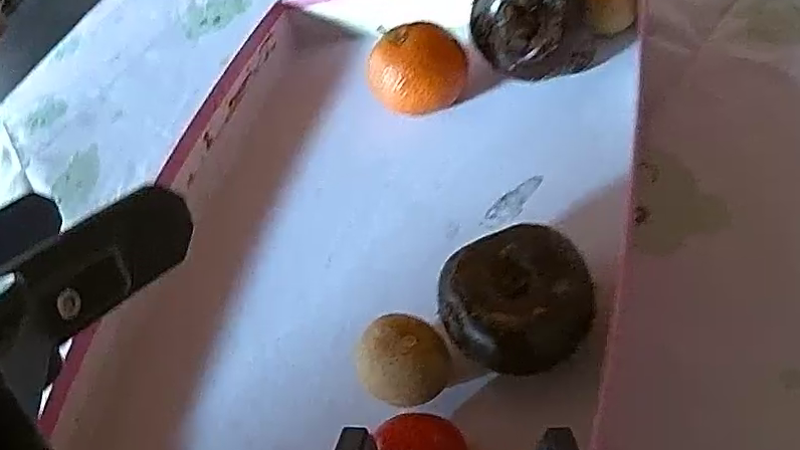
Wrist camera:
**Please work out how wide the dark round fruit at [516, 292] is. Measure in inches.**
1.6 in

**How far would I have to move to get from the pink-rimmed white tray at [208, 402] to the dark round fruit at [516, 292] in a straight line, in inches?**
4.7 in

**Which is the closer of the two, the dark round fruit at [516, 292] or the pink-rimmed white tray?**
the dark round fruit

